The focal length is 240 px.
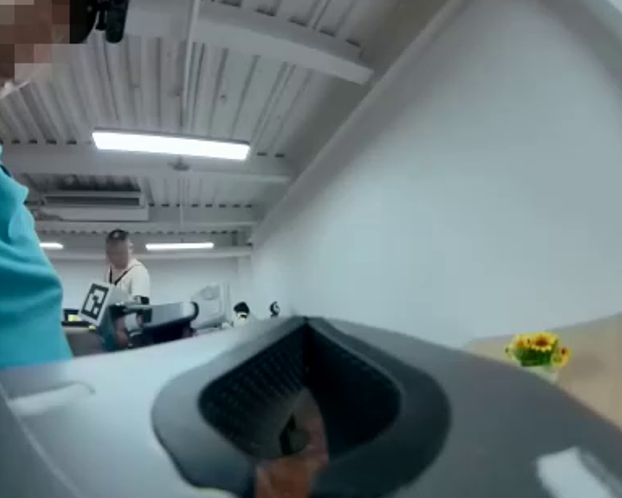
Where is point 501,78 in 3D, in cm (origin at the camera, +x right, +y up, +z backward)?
(95.2, 78.6, -83.9)

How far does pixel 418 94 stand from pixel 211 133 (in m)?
1.88

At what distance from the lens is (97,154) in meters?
1.83

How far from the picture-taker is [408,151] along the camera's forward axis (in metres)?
1.42

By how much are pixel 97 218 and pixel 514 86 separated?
167.44 inches

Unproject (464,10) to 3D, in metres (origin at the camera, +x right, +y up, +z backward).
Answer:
(0.898, 1.295, -0.849)

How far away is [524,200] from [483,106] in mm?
514

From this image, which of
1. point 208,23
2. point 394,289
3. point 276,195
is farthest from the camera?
point 276,195

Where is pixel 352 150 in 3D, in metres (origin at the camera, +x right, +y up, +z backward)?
(0.348, 0.809, -1.894)

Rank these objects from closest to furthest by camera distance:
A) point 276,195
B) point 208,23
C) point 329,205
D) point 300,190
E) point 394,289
point 208,23 < point 394,289 < point 329,205 < point 300,190 < point 276,195

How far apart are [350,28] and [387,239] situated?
1.54 m

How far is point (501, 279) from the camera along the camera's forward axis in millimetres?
1043

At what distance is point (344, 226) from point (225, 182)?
184.2 cm

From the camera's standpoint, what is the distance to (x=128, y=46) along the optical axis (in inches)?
41.55

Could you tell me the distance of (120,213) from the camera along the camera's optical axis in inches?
104.60

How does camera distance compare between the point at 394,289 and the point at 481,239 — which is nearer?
the point at 481,239

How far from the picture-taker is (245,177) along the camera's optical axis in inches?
100.11

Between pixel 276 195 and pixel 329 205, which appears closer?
pixel 329 205

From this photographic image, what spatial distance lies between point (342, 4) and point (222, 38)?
82.0 cm

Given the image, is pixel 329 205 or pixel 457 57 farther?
pixel 329 205

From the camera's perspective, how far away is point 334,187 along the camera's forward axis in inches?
85.39

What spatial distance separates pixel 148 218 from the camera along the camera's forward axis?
317.4cm

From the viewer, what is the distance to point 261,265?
4.08 m
